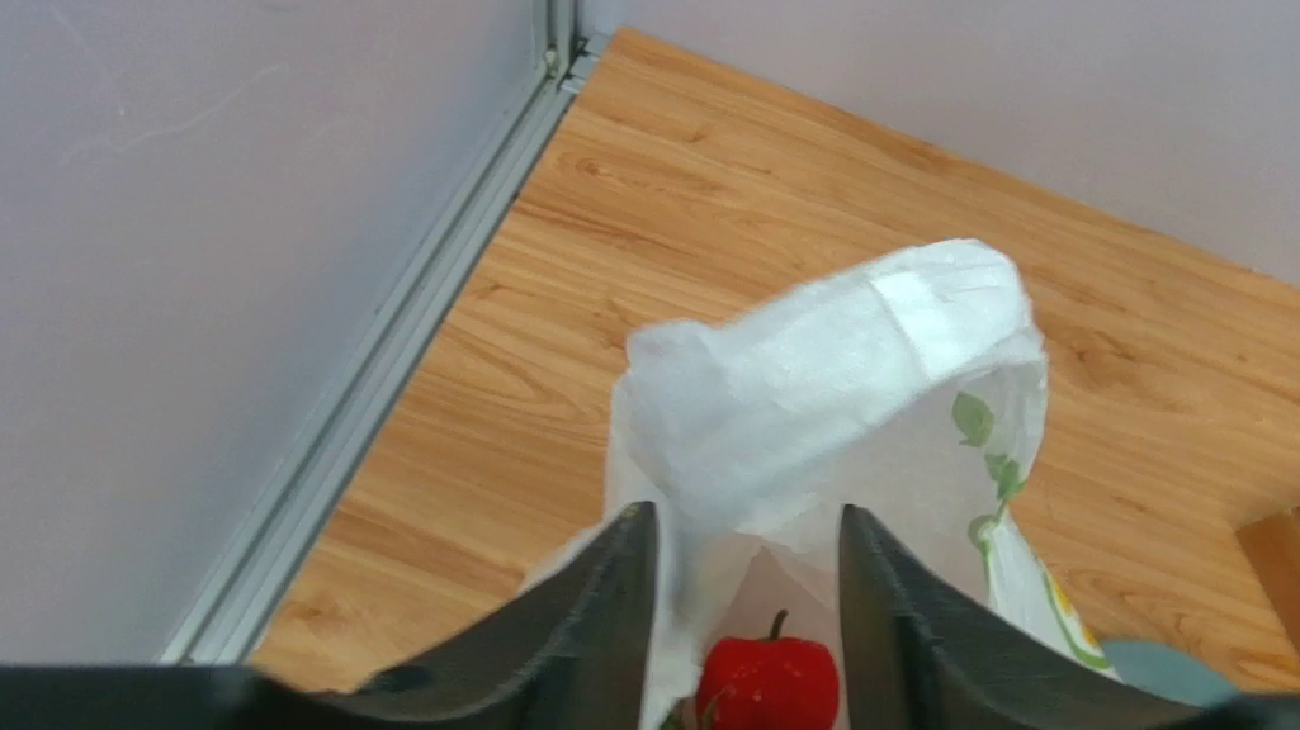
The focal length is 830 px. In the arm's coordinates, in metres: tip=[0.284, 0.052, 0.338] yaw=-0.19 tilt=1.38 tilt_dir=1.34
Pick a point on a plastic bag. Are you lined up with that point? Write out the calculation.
Plastic bag: pixel (856, 397)
Where the gripper would land, going straight down: (748, 530)
Offset right in the picture: about 0.016 m
Offset up in the picture: about 0.020 m
Picture right, in the arm's axes = (cos(yaw), sin(yaw)) = (cos(-0.19), sin(-0.19)) = (0.982, -0.189)
Picture up, in the arm's axes = (-sin(yaw), cos(yaw)) = (0.189, 0.982)
Move = offset right * picture right + offset up * picture up = 0.016 * (0.982, -0.189) + 0.020 * (0.189, 0.982) = (0.019, 0.017) m
Target = tip + move = (0.284, 0.052) + (0.019, 0.017) = (0.303, 0.069) m
Length of the move = sqrt(0.019^2 + 0.017^2) = 0.025 m
Lined up (within 0.02 m)? 0.025 >= 0.02, so no
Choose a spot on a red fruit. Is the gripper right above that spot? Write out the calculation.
Red fruit: pixel (771, 692)
Where the gripper would land, going straight down: (748, 530)
Offset right in the picture: about 0.060 m
Offset up in the picture: about 0.021 m (as if seen from straight overhead; perspective puts the point's pixel below the landing spot)
Picture right, in the arm's axes = (cos(yaw), sin(yaw)) = (cos(-0.19), sin(-0.19)) = (0.982, -0.189)
Picture up, in the arm's axes = (-sin(yaw), cos(yaw)) = (0.189, 0.982)
Move = offset right * picture right + offset up * picture up = 0.060 * (0.982, -0.189) + 0.021 * (0.189, 0.982) = (0.063, 0.009) m
Target = tip + move = (0.284, 0.052) + (0.063, 0.009) = (0.347, 0.061) m
Length of the move = sqrt(0.063^2 + 0.009^2) = 0.064 m
Lined up (within 0.02 m)? 0.064 >= 0.02, so no
